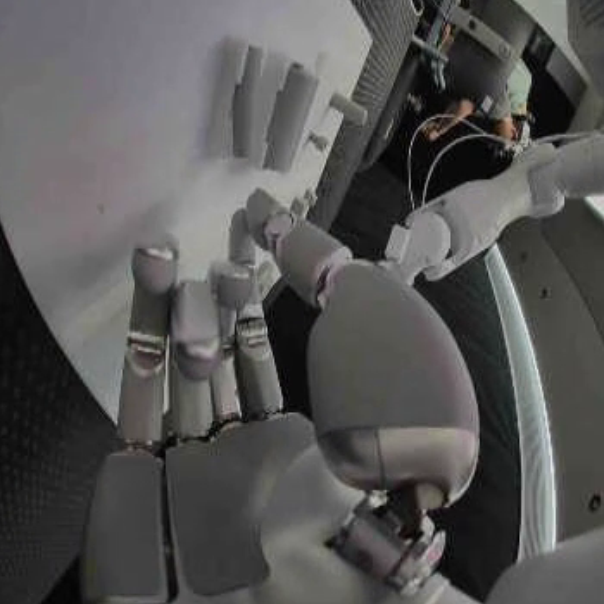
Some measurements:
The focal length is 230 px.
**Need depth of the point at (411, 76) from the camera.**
The point at (411, 76) sits about 97.8 centimeters away.

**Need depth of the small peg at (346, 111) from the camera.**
Around 21.6 centimeters.

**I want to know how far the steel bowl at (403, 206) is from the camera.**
This image doesn't seem to have a steel bowl in it.

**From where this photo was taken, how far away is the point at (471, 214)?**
It's 35.5 centimeters away.

